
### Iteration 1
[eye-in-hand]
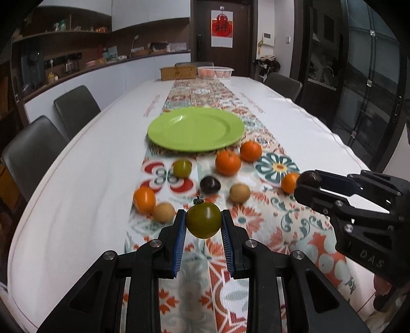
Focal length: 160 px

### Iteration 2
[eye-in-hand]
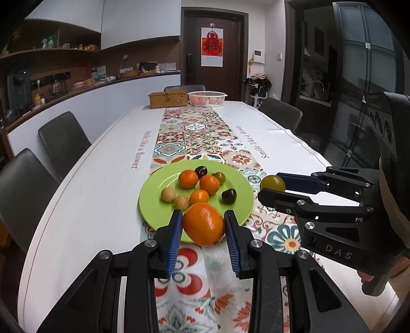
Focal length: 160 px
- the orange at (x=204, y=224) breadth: 3 cm
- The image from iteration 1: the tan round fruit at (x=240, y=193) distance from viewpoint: 20 cm
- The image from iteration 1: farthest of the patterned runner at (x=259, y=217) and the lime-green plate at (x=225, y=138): the lime-green plate
